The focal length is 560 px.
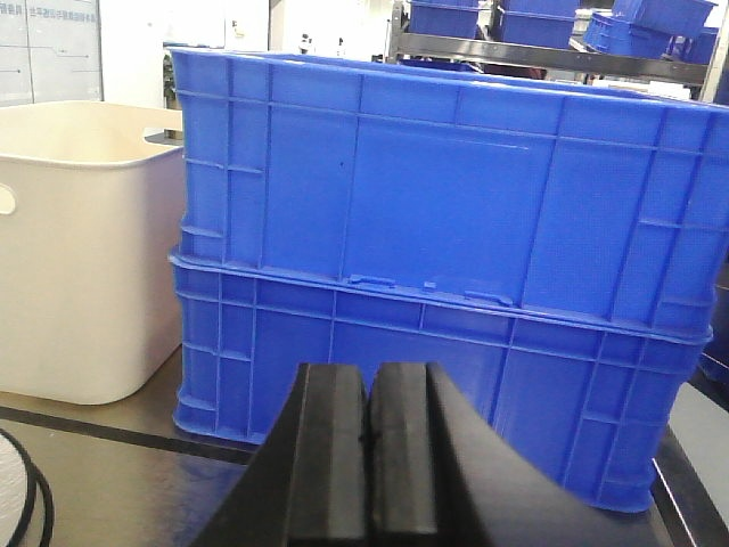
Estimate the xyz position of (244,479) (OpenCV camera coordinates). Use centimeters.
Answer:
(-1.7, 3.2, 8.1)

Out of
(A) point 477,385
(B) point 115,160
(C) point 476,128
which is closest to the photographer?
(C) point 476,128

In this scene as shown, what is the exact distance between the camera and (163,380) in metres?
0.577

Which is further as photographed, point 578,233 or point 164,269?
point 164,269

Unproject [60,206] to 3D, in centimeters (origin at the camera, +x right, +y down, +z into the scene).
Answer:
(-24.3, -3.8, 45.3)

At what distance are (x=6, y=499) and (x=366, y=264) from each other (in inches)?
10.85

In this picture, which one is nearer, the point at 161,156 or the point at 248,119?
the point at 248,119

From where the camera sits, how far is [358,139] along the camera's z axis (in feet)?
1.295

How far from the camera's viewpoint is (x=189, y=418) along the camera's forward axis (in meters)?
0.508

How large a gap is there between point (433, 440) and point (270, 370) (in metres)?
0.399

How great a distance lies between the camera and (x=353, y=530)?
70 millimetres

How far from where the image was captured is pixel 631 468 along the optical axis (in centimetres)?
45.1

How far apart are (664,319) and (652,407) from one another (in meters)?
0.075

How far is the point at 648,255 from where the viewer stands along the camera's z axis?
1.282ft

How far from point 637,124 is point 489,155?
9.3cm

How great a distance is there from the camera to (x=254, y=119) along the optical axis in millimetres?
403

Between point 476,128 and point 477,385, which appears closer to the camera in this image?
point 476,128

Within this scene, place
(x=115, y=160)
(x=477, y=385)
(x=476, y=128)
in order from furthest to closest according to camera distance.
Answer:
1. (x=115, y=160)
2. (x=477, y=385)
3. (x=476, y=128)

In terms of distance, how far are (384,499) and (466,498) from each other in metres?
0.012

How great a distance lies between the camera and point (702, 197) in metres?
0.373

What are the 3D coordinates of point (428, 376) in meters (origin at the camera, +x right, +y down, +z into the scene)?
(0.012, 0.023, 0.106)

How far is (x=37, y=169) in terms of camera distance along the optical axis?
1.446ft

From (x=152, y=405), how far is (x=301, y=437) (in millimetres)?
498
